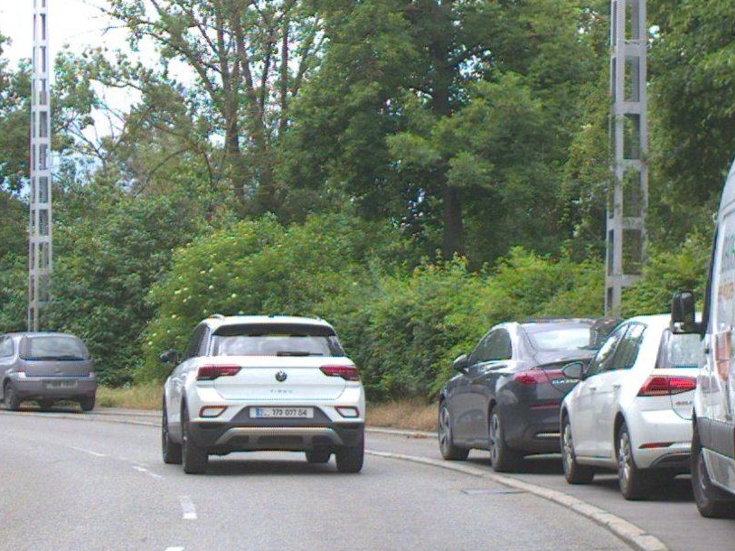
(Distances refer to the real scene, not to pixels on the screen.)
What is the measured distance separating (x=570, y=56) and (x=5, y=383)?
528 inches

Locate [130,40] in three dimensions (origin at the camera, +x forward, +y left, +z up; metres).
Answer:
(71.70, 5.49, 5.41)

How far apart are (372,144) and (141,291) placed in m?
10.3

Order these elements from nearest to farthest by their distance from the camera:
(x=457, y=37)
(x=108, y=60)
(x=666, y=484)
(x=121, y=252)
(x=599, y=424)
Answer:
(x=666, y=484) < (x=599, y=424) < (x=457, y=37) < (x=121, y=252) < (x=108, y=60)

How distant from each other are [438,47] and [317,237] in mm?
8780

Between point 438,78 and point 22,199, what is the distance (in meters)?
18.3

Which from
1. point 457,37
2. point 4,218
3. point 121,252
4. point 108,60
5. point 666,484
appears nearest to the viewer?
point 666,484

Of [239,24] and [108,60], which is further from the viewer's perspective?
[108,60]

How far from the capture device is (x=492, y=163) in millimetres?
48333

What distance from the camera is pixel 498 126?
49.4 metres

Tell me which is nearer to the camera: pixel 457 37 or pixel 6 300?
pixel 457 37

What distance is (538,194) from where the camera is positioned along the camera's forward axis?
48.3m

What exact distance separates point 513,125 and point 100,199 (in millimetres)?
17468

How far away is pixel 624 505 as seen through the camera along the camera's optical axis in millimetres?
24032

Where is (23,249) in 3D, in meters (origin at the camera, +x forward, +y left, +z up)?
(66.02, 7.35, 0.55)

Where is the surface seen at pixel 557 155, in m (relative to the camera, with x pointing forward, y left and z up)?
(49.08, -2.99, 1.88)

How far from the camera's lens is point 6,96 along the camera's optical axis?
64578 mm

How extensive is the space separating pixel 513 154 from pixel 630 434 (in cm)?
2536

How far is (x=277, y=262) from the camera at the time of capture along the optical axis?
57055 millimetres

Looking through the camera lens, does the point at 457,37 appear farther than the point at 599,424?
Yes

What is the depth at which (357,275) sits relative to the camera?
56140 millimetres

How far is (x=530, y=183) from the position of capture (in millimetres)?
49054

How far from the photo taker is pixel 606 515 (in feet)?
77.8
